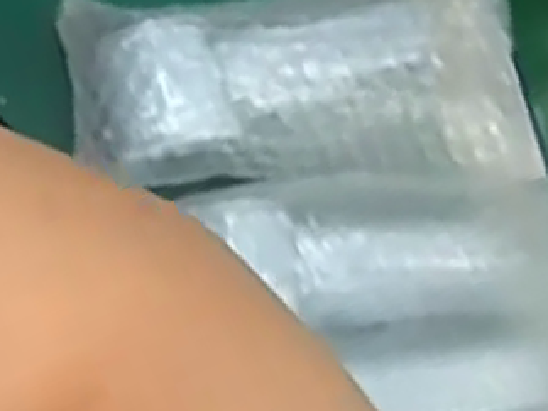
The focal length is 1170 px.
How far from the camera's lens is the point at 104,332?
0.664 feet

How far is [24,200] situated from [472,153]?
34.6 centimetres

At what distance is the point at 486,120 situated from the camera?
1.746 feet

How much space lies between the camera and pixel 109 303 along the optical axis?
206 mm

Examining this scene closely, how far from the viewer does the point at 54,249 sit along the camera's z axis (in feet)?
0.664

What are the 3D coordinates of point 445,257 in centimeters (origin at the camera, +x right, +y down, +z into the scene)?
(6.8, 2.1, 48.4)

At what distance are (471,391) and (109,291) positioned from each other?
0.338 metres

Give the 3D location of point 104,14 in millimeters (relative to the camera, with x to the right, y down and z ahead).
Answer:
(-74, -84, 506)

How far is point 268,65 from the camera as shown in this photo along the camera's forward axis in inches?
19.77

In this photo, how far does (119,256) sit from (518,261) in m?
0.323

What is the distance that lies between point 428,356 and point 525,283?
51 millimetres

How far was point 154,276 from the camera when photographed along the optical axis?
21.8 cm

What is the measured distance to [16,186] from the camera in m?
0.202

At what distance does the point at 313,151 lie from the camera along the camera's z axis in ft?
1.685

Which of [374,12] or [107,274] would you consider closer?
[107,274]

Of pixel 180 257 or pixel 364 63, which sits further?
pixel 364 63

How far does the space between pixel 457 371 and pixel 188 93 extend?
0.165 metres

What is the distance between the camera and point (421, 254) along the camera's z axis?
19.02 inches

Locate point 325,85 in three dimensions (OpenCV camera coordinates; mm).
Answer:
(22, -52, 511)

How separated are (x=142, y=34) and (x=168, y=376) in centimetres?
30.7
